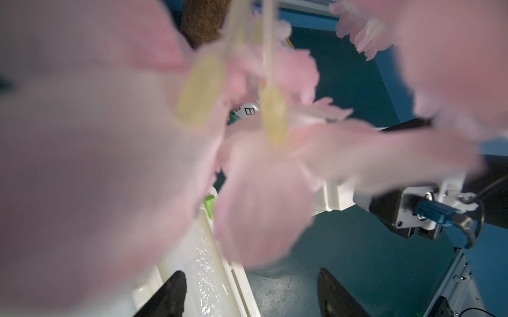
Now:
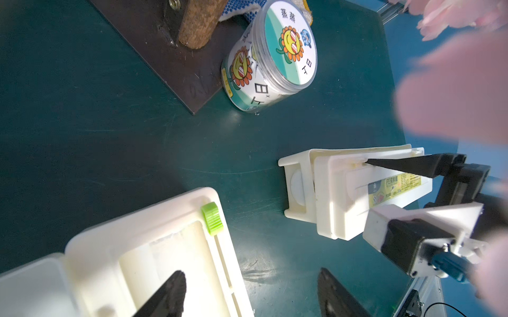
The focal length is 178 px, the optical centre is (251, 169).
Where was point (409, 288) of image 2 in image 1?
[436, 294]
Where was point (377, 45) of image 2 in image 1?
[363, 61]
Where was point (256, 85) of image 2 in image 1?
[245, 108]
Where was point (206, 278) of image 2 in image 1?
[210, 256]
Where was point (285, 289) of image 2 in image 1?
[290, 285]
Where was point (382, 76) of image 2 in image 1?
[372, 86]
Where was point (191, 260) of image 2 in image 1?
[198, 240]
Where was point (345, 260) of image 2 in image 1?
[352, 260]
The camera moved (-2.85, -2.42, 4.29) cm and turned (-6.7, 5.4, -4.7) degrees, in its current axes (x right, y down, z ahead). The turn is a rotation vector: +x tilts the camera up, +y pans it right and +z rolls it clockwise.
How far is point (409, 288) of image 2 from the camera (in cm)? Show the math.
Match in image 1: (436, 294)
Lens distortion: small, but non-square pixels can throw off triangulation
Depth ≈ 47.0 cm
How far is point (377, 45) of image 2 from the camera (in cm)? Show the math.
Match in image 1: (363, 61)
Lens distortion: small, but non-square pixels can throw off triangulation
Depth ≈ 46.6 cm
